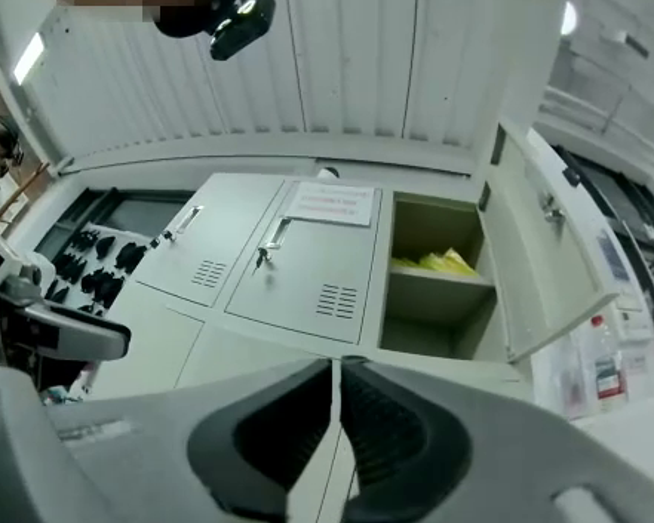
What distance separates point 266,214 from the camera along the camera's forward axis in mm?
560

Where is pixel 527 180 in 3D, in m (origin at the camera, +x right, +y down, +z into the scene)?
(0.343, -0.135, 0.288)

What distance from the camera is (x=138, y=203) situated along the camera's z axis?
216.8 cm

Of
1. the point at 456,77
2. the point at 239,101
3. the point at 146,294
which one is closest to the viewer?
the point at 146,294

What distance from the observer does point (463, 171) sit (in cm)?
129.2

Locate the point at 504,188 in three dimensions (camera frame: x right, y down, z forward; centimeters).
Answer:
(36.9, -14.6, 37.3)

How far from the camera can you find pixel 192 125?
166.7 cm

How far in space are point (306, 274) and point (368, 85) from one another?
1395mm

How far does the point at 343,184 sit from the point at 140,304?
1.965 feet

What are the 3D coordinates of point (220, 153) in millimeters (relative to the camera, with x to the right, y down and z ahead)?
(-883, -875, 1617)

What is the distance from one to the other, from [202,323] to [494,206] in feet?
2.246

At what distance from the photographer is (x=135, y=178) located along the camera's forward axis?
200.3 cm

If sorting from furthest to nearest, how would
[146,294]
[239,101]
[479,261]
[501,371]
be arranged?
1. [239,101]
2. [479,261]
3. [146,294]
4. [501,371]

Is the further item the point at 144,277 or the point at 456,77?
the point at 456,77

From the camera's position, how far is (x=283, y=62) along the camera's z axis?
3.749ft

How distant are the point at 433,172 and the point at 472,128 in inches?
16.50

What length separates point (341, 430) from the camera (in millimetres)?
288

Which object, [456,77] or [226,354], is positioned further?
[456,77]

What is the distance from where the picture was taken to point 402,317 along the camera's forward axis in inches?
27.61

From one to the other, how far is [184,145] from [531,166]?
95.90 inches

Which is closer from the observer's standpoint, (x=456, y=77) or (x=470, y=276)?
(x=470, y=276)

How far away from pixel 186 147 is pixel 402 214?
6.946ft

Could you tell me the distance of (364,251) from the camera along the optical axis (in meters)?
0.471
